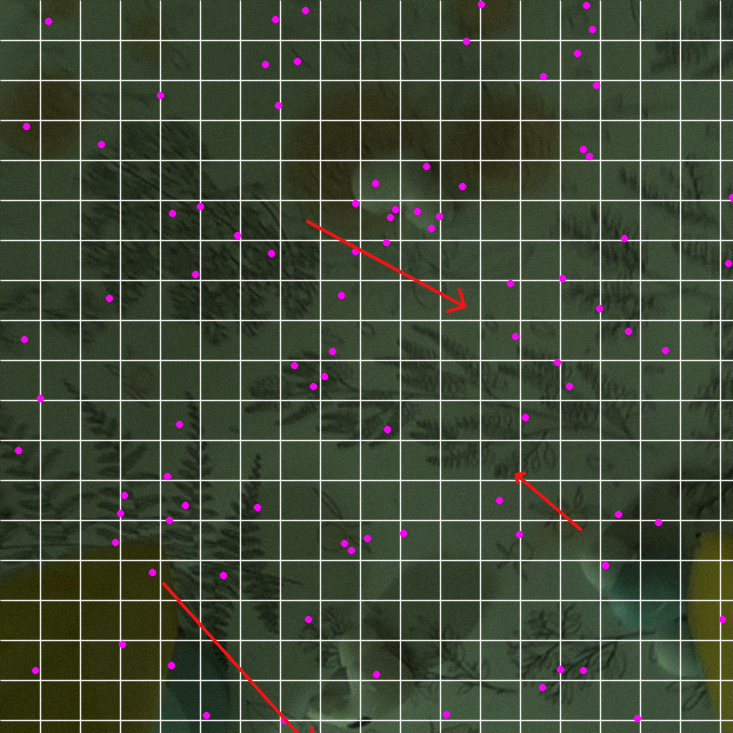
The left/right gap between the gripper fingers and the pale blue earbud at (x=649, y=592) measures 2 inches to the right.
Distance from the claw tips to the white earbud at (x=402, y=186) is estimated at 5 inches.
